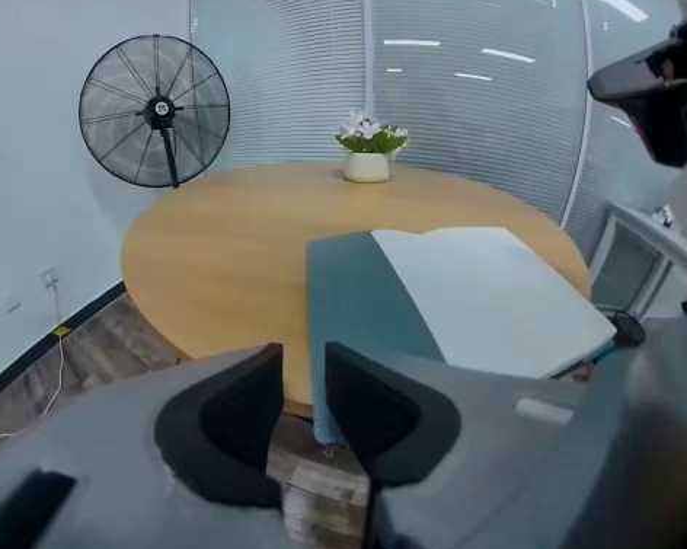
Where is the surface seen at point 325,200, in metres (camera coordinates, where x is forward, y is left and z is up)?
(0.408, 0.033, 0.144)

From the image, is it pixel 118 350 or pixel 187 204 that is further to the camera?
pixel 118 350

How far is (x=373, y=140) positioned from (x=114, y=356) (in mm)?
1504

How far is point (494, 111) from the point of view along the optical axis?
72.6 centimetres

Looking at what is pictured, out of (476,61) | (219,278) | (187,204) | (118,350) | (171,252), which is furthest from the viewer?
(118,350)

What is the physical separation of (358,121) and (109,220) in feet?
4.48

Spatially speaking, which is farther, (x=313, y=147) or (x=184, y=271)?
(x=313, y=147)

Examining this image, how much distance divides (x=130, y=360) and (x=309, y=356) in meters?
1.26

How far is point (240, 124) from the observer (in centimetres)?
93.9

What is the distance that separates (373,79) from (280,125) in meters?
0.51

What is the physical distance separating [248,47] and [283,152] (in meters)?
0.61

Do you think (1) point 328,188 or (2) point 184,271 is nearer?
(2) point 184,271

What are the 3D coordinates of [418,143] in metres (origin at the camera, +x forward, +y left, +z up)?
(0.881, -0.361, 0.578)

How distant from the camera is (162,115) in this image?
641 mm

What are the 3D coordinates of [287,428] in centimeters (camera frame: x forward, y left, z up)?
(78.1, 19.6, -61.8)

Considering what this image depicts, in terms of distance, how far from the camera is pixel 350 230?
30.1 cm

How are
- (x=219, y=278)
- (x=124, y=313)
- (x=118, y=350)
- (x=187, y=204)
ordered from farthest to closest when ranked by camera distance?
(x=124, y=313) → (x=118, y=350) → (x=187, y=204) → (x=219, y=278)

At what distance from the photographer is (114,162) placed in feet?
1.80

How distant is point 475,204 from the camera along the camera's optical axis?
44.9 cm

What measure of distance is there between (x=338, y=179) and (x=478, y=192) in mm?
386

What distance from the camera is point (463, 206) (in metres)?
0.43

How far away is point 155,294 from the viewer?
166mm

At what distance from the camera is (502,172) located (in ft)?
2.86
